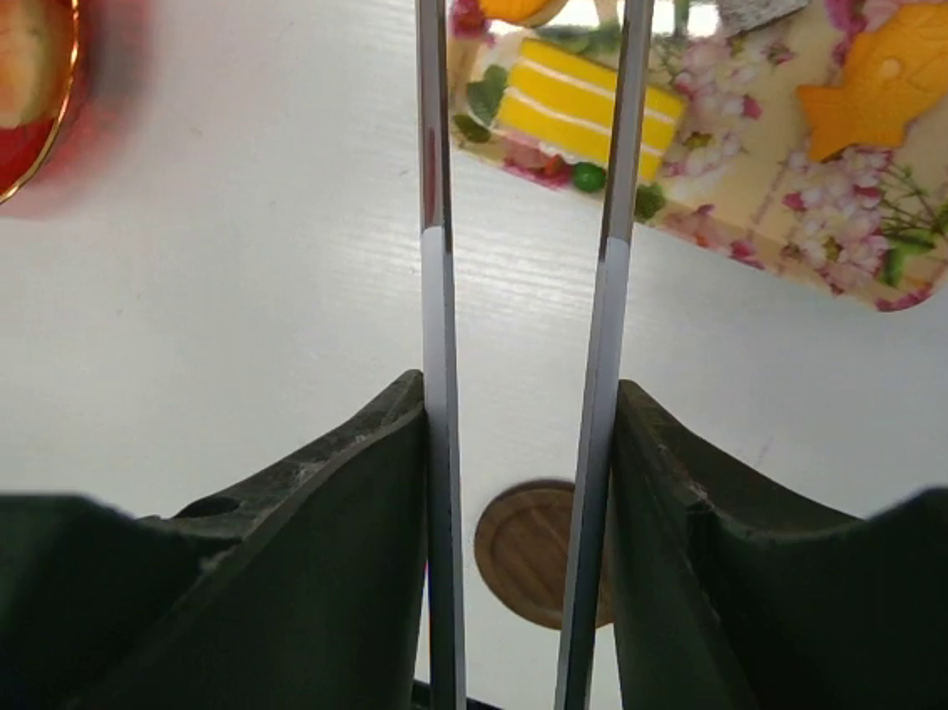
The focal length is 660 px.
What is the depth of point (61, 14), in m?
0.277
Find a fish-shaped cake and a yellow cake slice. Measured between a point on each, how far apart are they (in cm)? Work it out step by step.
Fish-shaped cake: pixel (905, 65), depth ≈ 22.0 cm
Yellow cake slice: pixel (559, 92), depth ≈ 24.0 cm
Offset across the image ≈ 11.6 cm
Depth offset = 24.0 − 22.0 = 2.0 cm
Distance = √(offset across the image² + depth offset²) = √(11.6² + 2.0²) = 11.8 cm
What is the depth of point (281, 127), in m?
0.303
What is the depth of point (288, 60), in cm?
29.2
